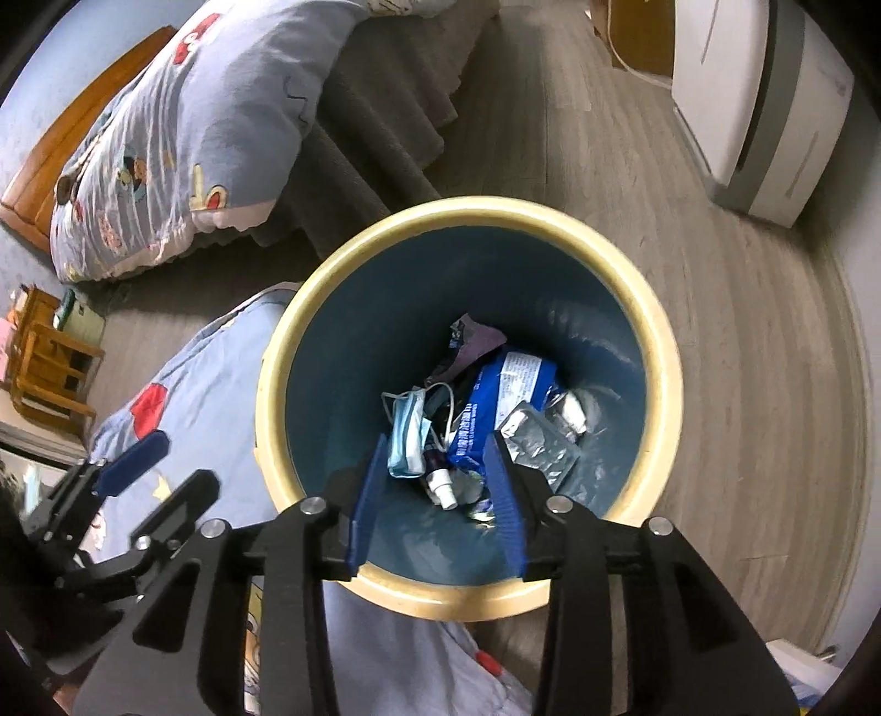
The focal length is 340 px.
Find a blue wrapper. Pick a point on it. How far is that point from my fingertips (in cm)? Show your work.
Where the fingertips would meet: pixel (438, 454), depth ≈ 12.9 cm
Blue wrapper: pixel (518, 376), depth ≈ 32.1 cm
Forward = object depth - fingertip depth = 32.1 - 12.9 = 19.2 cm
Right of the fingertips ≈ 7.8 cm
Down from the fingertips ≈ -2.2 cm
Straight-line distance = sqrt(forward^2 + right^2 + down^2) = sqrt(19.2^2 + 7.8^2 + (-2.2)^2) = 20.8 cm
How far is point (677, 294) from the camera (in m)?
0.407
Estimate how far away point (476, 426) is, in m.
0.330
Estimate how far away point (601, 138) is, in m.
0.546
